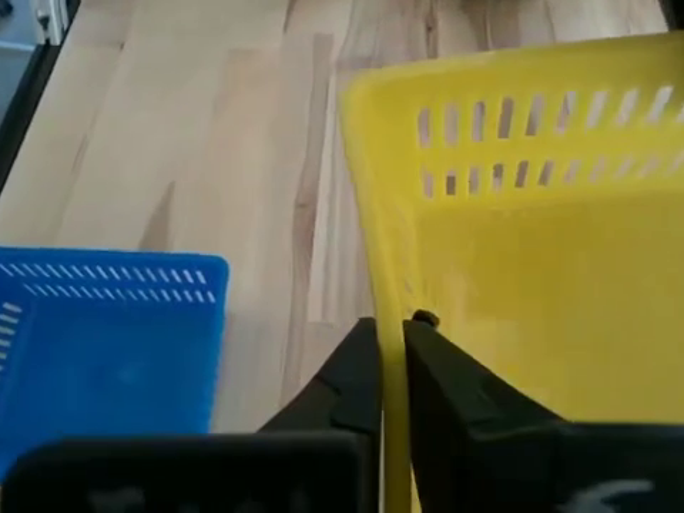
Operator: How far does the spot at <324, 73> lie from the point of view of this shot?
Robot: I'd estimate 37 cm.
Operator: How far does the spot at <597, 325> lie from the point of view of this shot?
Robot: I'd estimate 17 cm.
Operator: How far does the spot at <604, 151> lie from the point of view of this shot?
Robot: I'd estimate 18 cm.
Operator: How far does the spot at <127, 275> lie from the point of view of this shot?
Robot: I'd estimate 26 cm.
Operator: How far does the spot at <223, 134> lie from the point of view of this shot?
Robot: I'd estimate 34 cm.
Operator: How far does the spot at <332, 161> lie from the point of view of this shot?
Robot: I'd estimate 33 cm.
